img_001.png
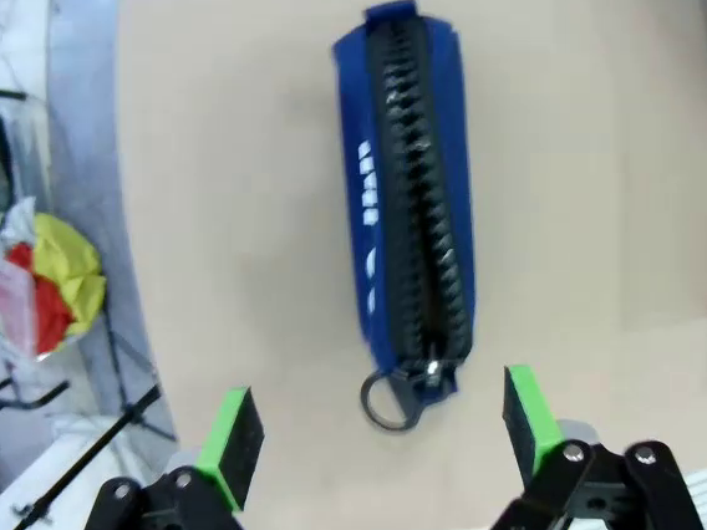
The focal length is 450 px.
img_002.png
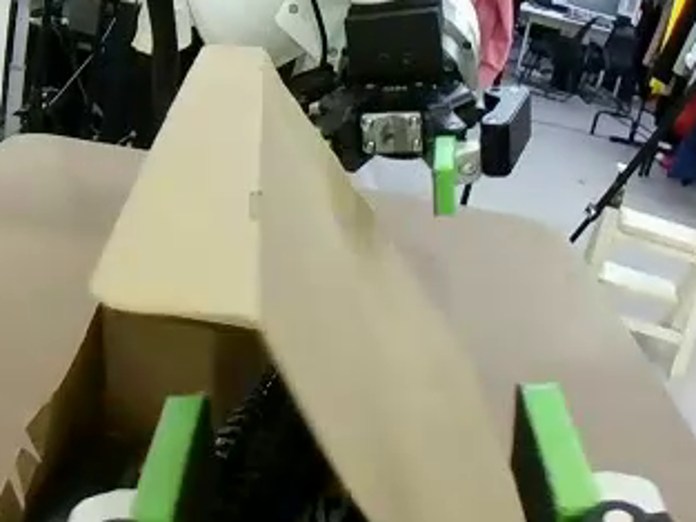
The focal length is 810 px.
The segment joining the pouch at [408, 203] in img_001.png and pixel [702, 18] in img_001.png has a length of 0.33 metres.
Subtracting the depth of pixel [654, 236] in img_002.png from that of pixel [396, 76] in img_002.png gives -2.10 metres.
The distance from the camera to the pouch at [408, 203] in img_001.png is 0.21 metres.
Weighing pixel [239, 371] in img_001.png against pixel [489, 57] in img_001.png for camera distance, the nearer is pixel [489, 57] in img_001.png.
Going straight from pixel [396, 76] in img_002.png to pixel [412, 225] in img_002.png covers 0.37 metres.
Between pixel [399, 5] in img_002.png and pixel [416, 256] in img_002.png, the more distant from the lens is pixel [416, 256] in img_002.png.
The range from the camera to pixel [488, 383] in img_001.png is 0.33 metres.
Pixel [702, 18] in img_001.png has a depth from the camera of 0.26 metres.
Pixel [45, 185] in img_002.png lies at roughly 0.68 metres from the camera.
